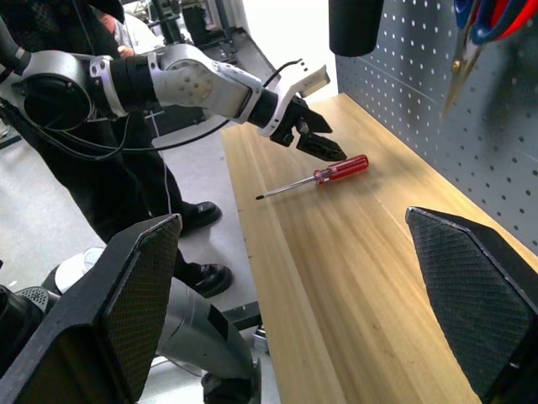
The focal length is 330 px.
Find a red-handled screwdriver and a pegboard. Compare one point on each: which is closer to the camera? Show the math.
Red-handled screwdriver: at (356, 164), depth ≈ 49.6 cm
Pegboard: at (482, 147), depth ≈ 36.5 cm
Depths: 36.5 < 49.6
Answer: pegboard
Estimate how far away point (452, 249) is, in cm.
7.9
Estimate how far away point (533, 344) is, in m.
0.059
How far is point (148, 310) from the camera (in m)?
0.075
